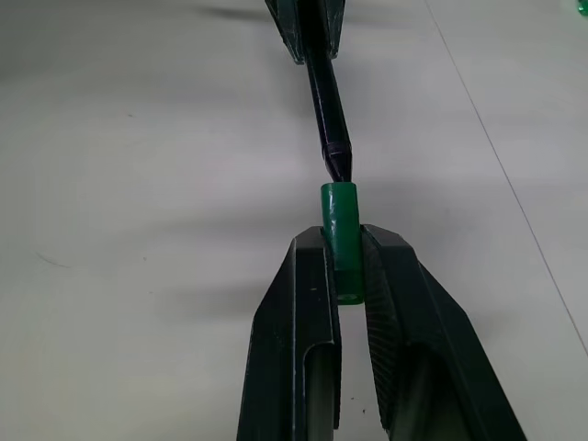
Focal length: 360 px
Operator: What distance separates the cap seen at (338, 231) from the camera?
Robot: 9.6 cm.
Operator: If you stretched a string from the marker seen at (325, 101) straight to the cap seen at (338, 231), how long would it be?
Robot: 5.0 cm.
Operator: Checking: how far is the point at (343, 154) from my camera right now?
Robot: 11.3 cm.
